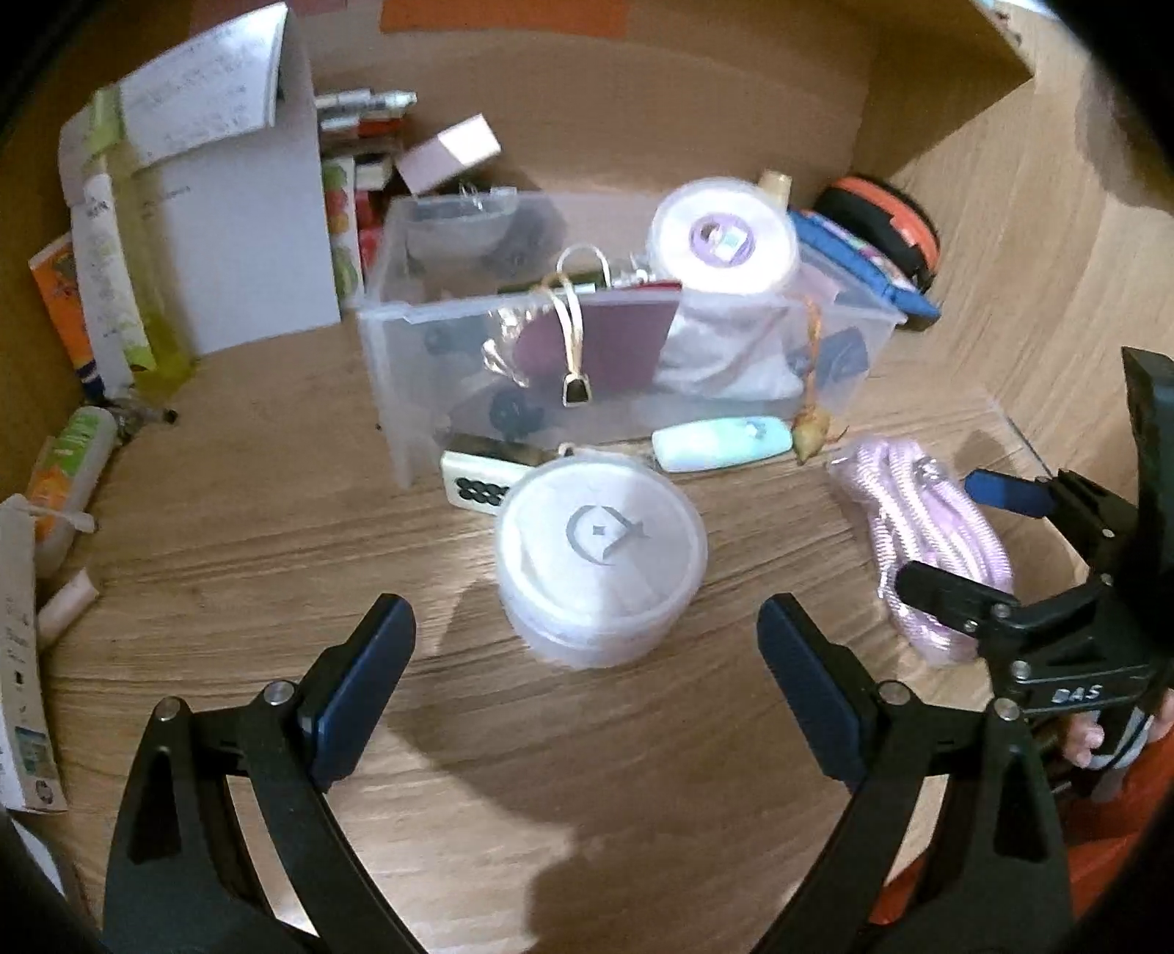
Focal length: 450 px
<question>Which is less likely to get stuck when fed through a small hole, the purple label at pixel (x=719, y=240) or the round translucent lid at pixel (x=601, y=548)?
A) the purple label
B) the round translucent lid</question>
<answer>A)</answer>
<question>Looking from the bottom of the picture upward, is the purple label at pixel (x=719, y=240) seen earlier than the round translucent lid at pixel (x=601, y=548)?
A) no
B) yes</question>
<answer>A)</answer>
